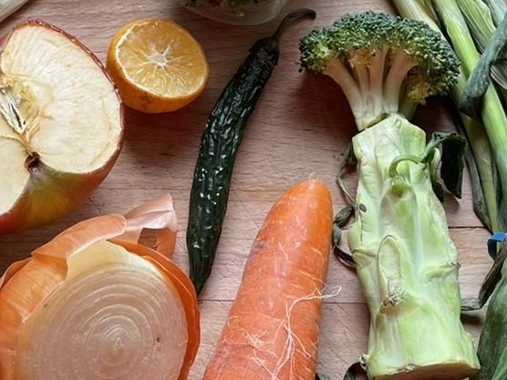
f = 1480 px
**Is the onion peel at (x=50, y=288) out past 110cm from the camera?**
No.

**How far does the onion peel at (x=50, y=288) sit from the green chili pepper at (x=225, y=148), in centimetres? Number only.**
9.7

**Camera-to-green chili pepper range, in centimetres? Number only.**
56.3

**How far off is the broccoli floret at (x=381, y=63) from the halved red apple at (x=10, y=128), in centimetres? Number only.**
14.1

